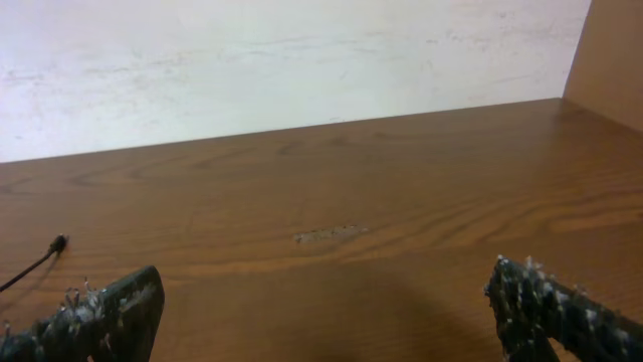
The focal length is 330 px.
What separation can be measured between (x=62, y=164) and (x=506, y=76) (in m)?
0.814

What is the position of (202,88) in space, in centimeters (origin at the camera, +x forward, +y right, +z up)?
(55.8, -19.9, 15.6)

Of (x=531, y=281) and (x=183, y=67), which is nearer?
(x=531, y=281)

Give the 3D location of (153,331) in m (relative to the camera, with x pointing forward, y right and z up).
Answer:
(0.090, -0.046, -0.042)

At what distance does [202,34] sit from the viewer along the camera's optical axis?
1.689 feet

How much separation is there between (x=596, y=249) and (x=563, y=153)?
20.0cm

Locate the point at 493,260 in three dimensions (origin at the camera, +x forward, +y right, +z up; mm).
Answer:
(307, 166, -77)

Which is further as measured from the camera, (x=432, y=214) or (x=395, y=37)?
(x=395, y=37)

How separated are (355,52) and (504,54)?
270 mm

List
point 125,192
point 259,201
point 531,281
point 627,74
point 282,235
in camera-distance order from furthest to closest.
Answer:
point 627,74
point 125,192
point 259,201
point 282,235
point 531,281

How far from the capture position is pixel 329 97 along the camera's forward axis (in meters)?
0.586

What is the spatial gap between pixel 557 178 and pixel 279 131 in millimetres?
431

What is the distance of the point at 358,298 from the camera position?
0.286 meters

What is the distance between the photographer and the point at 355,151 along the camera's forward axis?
1.690 feet

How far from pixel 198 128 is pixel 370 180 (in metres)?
0.340

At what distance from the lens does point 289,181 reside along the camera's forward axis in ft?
1.498

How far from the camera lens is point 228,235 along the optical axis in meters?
0.370

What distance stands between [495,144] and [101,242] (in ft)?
1.816

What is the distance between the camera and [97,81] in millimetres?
537

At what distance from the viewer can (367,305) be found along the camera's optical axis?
28.0 cm

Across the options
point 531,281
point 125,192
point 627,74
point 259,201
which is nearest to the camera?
point 531,281

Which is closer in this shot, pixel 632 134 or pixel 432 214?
pixel 432 214

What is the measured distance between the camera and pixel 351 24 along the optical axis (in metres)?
0.526
